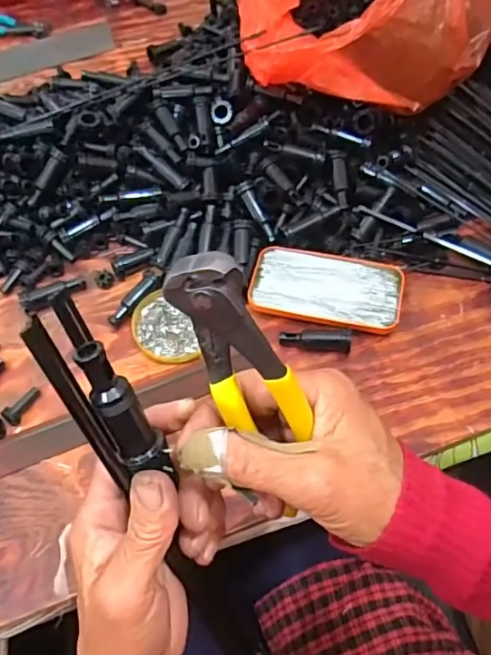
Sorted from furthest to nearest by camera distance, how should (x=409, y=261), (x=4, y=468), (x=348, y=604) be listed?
(x=409, y=261), (x=348, y=604), (x=4, y=468)

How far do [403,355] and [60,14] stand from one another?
31.08 inches

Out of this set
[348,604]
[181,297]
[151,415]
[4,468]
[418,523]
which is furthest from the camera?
[348,604]

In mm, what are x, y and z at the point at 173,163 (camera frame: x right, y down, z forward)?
(-77, -177, 605)

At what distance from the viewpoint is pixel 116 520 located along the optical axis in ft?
0.896

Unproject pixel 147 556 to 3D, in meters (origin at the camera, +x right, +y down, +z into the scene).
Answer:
(-0.044, 0.104, 0.249)

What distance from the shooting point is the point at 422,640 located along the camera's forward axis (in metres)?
0.505

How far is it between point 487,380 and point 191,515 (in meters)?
0.341

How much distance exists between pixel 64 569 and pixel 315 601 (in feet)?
1.088

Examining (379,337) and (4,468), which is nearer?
(4,468)

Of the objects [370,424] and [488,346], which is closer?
[370,424]

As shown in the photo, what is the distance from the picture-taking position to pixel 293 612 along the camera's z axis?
537 millimetres

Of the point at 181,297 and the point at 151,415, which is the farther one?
the point at 151,415

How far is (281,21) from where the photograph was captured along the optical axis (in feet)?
2.088

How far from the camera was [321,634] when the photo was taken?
51.5cm

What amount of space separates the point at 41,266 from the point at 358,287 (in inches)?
12.96

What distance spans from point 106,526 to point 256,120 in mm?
473

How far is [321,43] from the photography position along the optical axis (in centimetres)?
56.0

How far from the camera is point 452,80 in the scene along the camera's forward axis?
62.4 centimetres

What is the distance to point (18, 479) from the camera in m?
0.472

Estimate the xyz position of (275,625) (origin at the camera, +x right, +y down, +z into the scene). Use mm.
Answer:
(30, 299, 554)

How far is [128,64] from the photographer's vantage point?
817 mm

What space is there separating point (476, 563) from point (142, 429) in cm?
16.1
